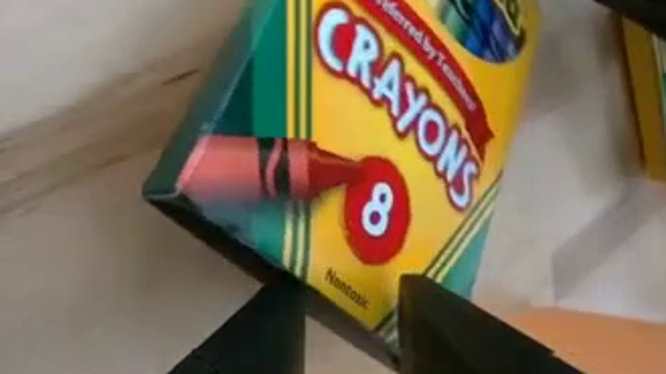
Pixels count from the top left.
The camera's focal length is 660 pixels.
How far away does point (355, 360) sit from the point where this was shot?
15 cm or so.
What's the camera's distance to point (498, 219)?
Close to 19 cm.
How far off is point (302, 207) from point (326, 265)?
1 cm or so.
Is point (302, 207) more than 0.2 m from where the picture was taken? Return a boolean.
False
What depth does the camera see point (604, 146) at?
23 cm.
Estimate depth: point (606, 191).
Around 23 cm.
